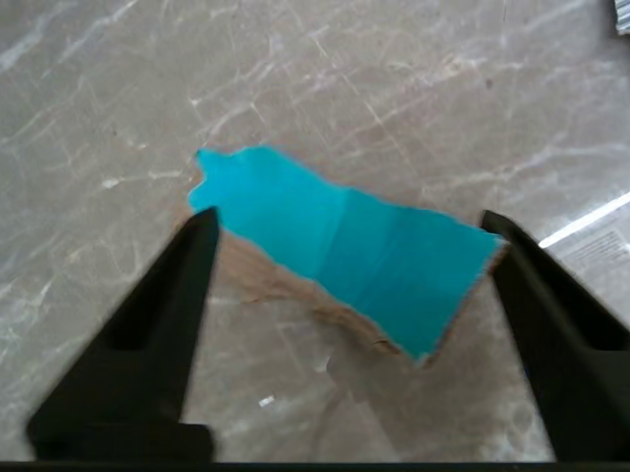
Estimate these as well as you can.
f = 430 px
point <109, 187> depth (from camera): 18.2 centimetres.
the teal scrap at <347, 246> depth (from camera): 14.4 centimetres.
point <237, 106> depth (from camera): 16.9 centimetres.
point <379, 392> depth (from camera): 14.2 centimetres.
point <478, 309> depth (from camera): 13.6 centimetres.
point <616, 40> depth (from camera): 13.4 centimetres.
